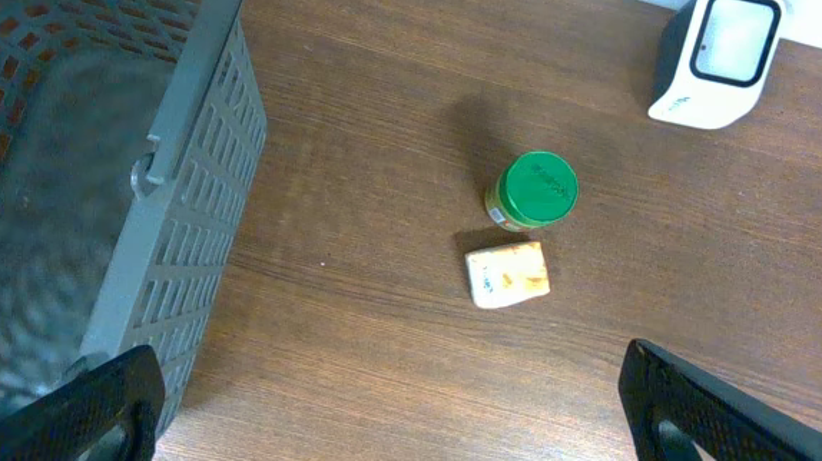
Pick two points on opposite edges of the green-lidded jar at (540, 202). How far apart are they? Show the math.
Actual span ≈ 6.4 cm
Opposite edges: (508, 169), (558, 220)
Span in pixels = sqrt((558 - 508)^2 + (220 - 169)^2) = 71 px
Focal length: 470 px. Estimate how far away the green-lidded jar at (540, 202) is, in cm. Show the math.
Distance from the camera = focal length * actual span / span in pixels = 470 * 6.4 / 71 = 42.4 cm
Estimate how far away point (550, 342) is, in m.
0.482
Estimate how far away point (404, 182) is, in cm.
50.3
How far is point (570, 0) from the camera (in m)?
0.549
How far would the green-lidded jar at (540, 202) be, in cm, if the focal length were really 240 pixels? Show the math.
Distance from the camera = focal length * actual span / span in pixels = 240 * 6.4 / 71 = 21.6 cm
